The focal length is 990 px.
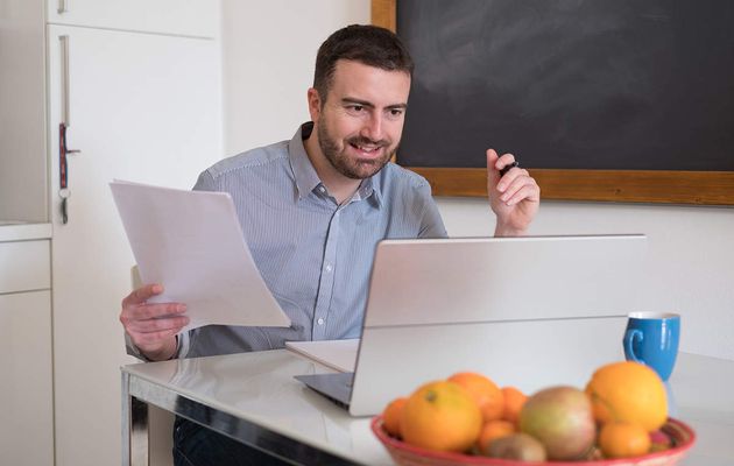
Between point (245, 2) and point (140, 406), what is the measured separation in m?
2.06

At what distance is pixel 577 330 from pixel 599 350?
0.05m

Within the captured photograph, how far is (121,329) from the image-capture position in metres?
3.02

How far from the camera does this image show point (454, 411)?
0.82 metres

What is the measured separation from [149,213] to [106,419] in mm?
1864

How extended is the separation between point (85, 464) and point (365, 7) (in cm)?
160

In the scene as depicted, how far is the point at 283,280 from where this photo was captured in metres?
1.88

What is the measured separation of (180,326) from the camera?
1.49 metres

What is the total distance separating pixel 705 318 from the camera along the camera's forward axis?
2088 mm

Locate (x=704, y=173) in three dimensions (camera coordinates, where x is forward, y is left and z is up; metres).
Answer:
(2.03, -0.69, 0.12)

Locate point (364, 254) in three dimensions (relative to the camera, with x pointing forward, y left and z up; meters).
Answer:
(1.92, 0.01, -0.04)

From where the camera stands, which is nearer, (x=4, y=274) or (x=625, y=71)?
(x=625, y=71)

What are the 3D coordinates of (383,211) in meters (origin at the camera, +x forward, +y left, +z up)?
(2.01, -0.03, 0.04)

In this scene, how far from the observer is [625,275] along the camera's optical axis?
121cm

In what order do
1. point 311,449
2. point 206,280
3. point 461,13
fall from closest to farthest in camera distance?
point 311,449 → point 206,280 → point 461,13

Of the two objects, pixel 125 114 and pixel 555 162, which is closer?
pixel 555 162

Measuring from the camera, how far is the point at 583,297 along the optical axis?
1.19 meters

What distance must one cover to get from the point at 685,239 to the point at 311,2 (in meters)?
1.51

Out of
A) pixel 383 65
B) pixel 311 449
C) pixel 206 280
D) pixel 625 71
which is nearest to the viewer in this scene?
pixel 311 449

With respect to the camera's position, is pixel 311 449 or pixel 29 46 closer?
pixel 311 449

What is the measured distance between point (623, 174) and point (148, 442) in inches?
47.8

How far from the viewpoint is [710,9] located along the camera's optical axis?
202 cm

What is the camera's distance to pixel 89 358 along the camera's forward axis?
297cm
